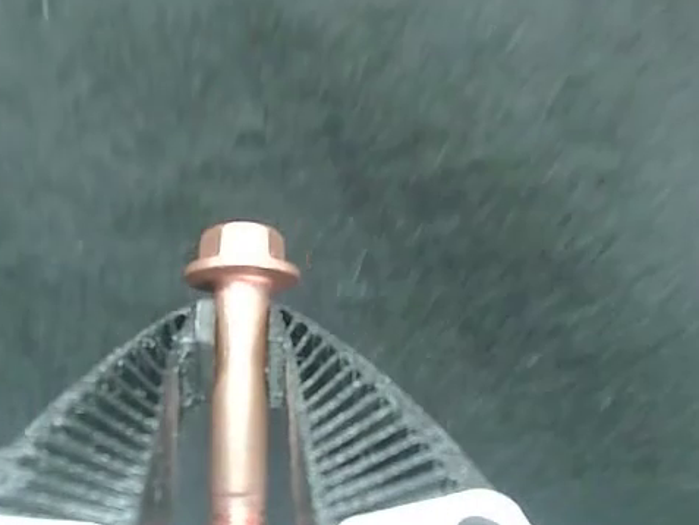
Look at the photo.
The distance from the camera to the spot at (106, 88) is 13.0 cm.
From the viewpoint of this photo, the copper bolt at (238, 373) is 12.1 cm away.
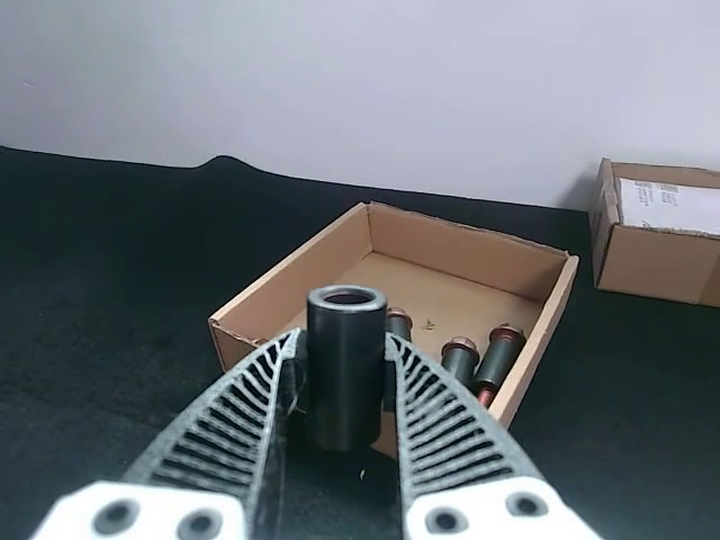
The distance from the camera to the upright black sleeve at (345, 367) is 11.9 cm.
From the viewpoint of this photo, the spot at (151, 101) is 50.9 cm away.
